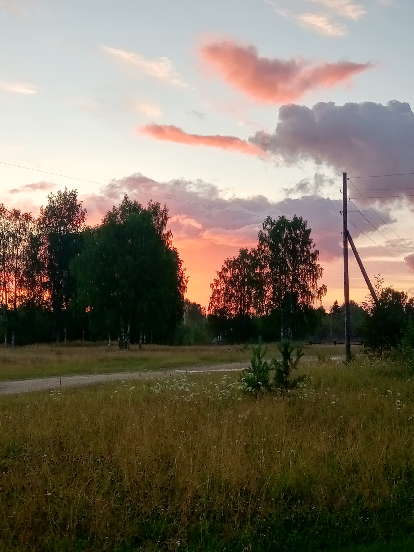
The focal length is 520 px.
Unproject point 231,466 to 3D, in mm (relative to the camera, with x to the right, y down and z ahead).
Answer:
(293, 2310, 6273)

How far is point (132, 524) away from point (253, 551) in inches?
48.6

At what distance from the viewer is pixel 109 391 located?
1297 cm

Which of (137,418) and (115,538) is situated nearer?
(115,538)

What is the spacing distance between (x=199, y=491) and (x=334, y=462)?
1996mm

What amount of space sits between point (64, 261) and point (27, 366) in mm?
29204

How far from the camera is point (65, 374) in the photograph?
824 inches

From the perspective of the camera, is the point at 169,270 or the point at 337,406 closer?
the point at 337,406

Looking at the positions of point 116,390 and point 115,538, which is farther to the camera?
point 116,390

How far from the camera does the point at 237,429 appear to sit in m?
7.87

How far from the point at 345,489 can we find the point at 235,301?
210 ft

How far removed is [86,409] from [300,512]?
511cm

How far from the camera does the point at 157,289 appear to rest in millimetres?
38531

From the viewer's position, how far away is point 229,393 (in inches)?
447

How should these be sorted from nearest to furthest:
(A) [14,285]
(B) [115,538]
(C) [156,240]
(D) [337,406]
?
(B) [115,538] → (D) [337,406] → (C) [156,240] → (A) [14,285]

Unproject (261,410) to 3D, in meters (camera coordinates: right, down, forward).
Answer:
(0.97, 2.41, 9.23)

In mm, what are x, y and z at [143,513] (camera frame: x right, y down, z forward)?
(-661, 2466, 5355)

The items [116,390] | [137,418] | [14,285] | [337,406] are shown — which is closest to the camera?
[137,418]

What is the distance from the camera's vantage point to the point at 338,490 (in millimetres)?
6137

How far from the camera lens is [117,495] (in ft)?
18.5

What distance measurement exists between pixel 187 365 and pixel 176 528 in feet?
73.3

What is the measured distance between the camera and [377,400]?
10633 millimetres

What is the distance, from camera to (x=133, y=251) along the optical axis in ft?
126
